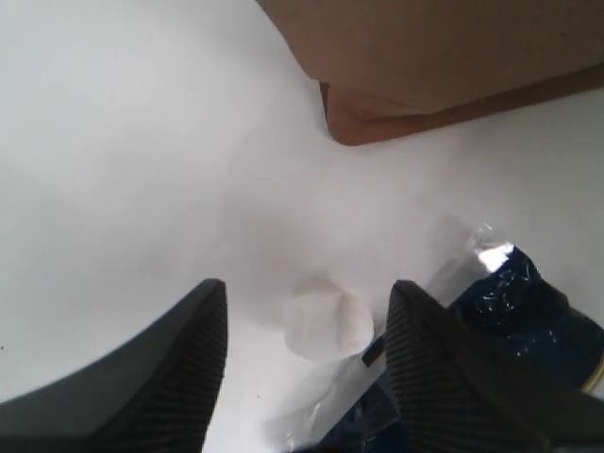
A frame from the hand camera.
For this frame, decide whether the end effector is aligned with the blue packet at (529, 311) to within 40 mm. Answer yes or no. No
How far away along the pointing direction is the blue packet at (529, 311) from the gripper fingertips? 1.2 cm
